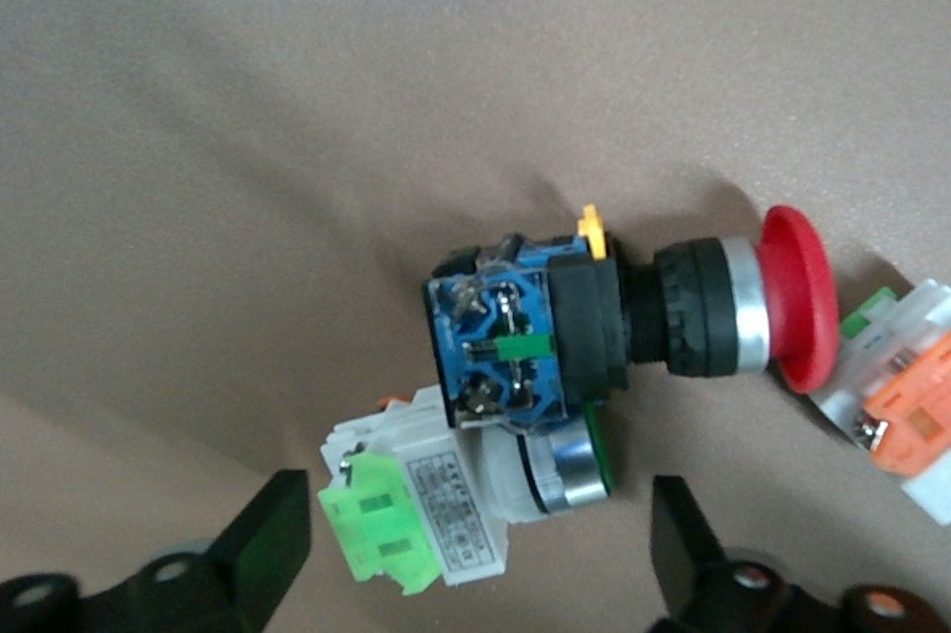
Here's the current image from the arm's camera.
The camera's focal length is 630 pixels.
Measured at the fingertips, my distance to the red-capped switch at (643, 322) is 0.08 metres.
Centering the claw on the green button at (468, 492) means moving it 0.00 metres left and 0.02 metres up.
